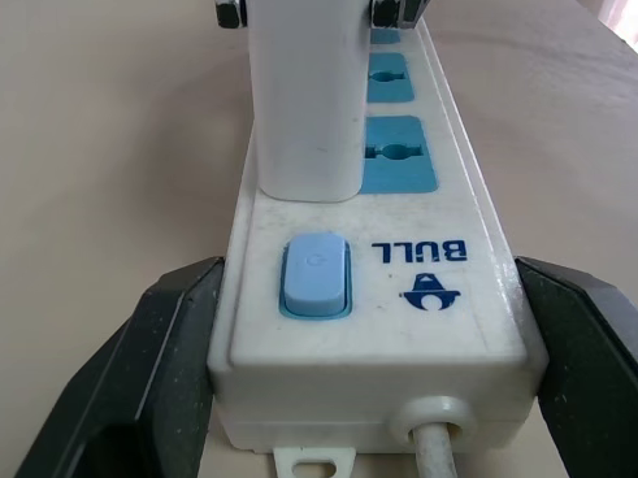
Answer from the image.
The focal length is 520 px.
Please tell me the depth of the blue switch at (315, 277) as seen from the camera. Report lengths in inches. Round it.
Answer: That's 4 inches.
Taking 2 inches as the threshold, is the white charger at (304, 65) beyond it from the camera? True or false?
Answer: true
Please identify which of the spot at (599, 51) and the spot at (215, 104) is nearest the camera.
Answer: Pretty sure it's the spot at (215, 104).
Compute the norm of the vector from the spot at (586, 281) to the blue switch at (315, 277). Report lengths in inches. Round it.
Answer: Around 2 inches, point to point.
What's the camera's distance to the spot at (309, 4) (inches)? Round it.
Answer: 3 inches.
